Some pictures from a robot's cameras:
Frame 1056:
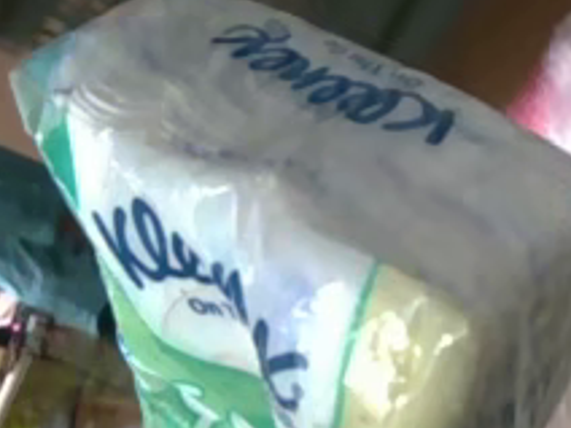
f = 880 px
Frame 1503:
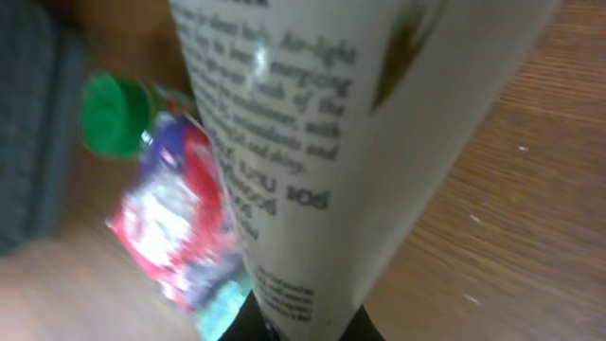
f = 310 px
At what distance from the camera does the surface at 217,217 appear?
approx. 8.7 inches
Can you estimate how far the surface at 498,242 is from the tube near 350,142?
approx. 7.3 inches
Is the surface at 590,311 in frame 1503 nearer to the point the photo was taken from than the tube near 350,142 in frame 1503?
no
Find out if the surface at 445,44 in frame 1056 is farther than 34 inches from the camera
no
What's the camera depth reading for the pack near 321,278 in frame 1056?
approx. 2.6 inches
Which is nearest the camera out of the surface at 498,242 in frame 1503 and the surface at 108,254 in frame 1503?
the surface at 498,242 in frame 1503
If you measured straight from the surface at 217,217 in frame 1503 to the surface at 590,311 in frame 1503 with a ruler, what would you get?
approx. 8.9 inches
